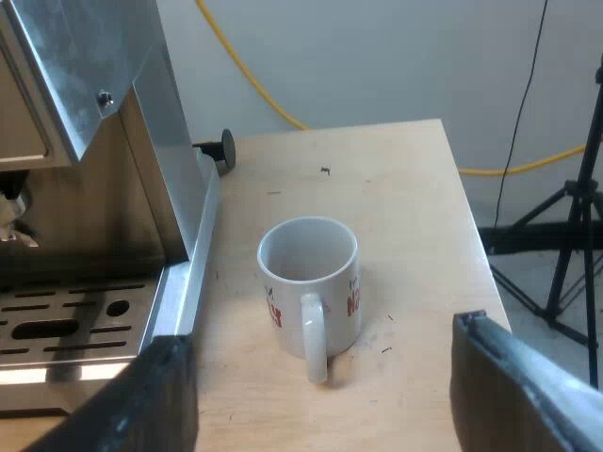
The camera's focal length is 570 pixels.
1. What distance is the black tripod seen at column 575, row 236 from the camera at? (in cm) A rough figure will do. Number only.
127
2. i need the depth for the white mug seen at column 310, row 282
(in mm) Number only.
430
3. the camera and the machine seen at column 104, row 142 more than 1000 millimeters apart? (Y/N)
N
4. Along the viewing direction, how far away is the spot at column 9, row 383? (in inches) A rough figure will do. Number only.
17
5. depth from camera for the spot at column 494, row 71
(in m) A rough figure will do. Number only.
1.25
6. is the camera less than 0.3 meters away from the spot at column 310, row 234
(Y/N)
N
